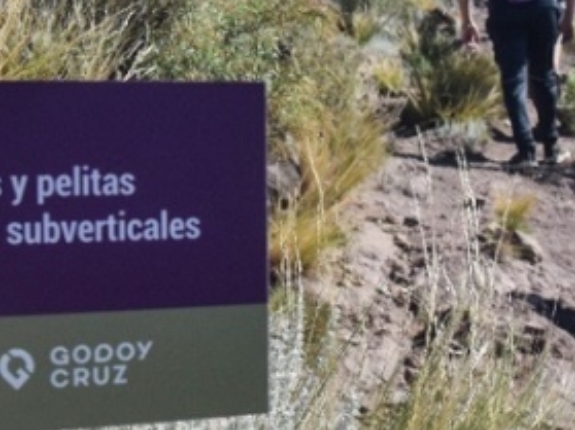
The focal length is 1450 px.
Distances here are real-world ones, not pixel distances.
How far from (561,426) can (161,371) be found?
8.64ft

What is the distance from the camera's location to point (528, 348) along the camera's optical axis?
19.1 ft

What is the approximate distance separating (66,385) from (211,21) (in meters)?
4.46

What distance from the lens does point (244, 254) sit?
240 cm

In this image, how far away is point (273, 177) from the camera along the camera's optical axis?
663cm

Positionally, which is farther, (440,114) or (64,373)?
(440,114)

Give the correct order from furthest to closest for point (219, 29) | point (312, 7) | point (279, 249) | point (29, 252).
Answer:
point (312, 7) > point (219, 29) > point (279, 249) > point (29, 252)

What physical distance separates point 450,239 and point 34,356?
4.76 metres

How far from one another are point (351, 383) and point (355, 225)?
2.39 meters

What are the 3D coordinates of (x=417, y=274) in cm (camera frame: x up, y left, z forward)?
(-26, -57, 640)

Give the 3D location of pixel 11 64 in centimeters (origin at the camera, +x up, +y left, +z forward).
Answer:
(52, 96, 510)

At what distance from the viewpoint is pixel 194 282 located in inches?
93.7

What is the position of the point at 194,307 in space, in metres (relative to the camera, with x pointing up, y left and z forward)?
(-0.15, 0.15, 2.38)

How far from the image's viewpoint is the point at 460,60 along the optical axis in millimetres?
10111

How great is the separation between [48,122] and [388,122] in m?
6.57

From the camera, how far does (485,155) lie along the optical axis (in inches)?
365

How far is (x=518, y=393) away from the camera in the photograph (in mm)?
4541

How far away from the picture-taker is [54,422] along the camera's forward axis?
2281 millimetres

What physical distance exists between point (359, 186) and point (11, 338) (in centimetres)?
507

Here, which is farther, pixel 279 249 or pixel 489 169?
pixel 489 169

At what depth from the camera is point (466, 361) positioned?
4.33m

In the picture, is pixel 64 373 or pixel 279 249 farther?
pixel 279 249

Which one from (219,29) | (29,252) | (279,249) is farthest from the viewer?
(219,29)
